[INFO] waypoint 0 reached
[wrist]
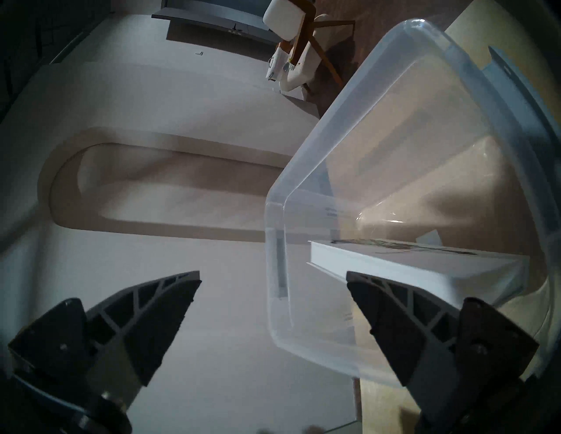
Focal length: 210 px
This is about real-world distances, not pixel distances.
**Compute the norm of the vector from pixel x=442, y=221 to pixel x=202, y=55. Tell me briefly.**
approx 311cm

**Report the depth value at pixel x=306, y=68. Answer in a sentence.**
It's about 176cm away.

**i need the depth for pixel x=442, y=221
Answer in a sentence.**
Its depth is about 31cm.

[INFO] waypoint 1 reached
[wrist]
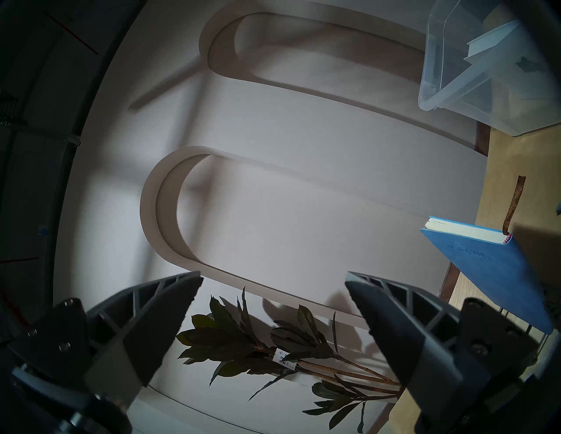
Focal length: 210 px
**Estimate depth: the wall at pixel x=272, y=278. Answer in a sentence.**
I'd estimate 148cm.

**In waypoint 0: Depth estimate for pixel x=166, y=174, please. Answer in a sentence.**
I'd estimate 157cm.

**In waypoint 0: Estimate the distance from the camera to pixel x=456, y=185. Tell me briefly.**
Roughly 29cm.

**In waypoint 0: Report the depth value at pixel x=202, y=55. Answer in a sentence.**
I'd estimate 237cm.

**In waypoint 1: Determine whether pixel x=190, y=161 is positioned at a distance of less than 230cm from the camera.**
yep

